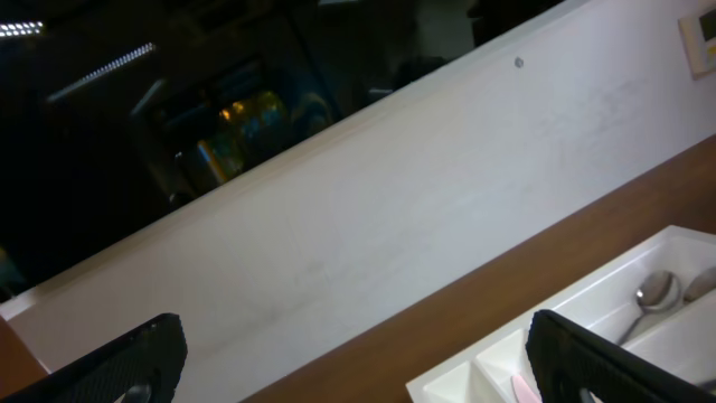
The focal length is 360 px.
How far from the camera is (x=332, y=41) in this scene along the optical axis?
0.69 metres

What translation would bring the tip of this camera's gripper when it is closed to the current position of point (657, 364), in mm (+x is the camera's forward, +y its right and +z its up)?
(284, 316, -137)

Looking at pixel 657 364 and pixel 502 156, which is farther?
pixel 502 156

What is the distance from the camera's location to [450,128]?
69.2 cm

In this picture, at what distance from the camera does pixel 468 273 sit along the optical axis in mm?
734

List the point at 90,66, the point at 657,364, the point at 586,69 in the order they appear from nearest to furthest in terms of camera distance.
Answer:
the point at 657,364, the point at 90,66, the point at 586,69

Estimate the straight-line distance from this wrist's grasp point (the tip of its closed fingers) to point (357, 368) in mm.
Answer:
597

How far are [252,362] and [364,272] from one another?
0.28m

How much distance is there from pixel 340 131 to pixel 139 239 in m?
0.41

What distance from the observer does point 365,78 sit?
0.71 m

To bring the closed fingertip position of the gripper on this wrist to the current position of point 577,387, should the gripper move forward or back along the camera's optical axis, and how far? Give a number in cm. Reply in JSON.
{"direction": "back", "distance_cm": 1.7}

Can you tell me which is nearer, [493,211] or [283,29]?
[283,29]

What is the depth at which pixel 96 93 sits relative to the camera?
2.139 feet

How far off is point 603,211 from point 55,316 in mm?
1040

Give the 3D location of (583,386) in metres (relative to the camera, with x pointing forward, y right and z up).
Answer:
(0.075, 0.047, -0.038)

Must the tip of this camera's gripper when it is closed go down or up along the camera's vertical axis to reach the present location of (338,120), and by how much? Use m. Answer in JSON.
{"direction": "up", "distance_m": 0.194}

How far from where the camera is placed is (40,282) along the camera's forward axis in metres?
0.68

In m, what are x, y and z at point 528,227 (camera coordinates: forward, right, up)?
(0.741, 0.347, -0.052)

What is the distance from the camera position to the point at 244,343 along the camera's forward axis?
2.277ft

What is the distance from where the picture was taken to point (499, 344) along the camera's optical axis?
468 millimetres

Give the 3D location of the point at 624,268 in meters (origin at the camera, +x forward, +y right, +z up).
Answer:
(0.480, 0.354, -0.088)

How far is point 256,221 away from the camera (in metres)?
0.67

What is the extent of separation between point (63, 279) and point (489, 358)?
0.72 metres

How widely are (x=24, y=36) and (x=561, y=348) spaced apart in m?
0.88

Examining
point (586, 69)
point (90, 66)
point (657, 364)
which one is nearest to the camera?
point (657, 364)

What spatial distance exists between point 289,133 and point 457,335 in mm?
472
